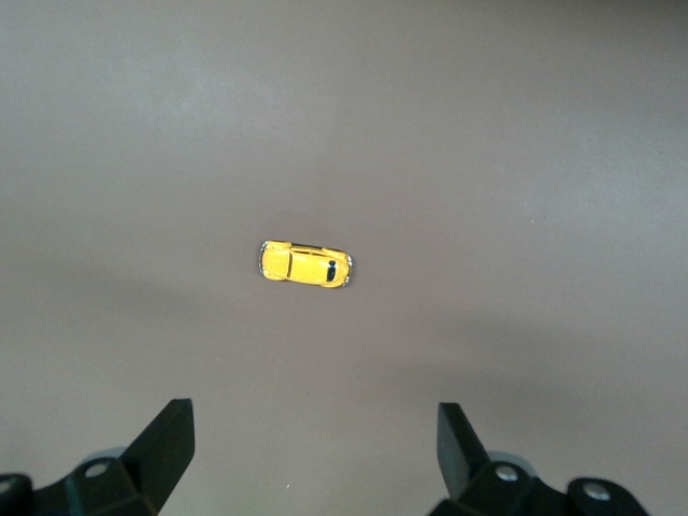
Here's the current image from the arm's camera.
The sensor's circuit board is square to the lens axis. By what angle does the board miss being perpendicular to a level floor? 81 deg
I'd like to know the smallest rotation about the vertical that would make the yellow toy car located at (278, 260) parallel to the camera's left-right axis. 5 deg
